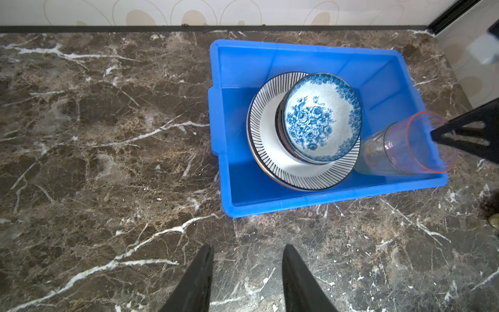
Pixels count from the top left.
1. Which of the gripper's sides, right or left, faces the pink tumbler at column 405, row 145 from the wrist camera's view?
right
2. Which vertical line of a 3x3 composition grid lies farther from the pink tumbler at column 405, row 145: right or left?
left
